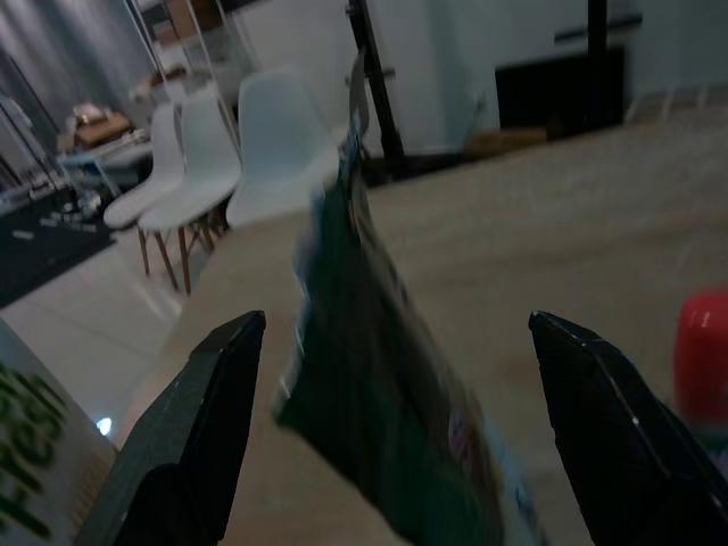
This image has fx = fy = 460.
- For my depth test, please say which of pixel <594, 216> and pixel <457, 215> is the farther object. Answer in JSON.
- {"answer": "pixel <457, 215>"}
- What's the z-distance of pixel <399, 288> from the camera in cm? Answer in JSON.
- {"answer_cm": 12.1}
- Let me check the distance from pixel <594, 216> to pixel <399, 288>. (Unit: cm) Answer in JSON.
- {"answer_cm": 34.6}
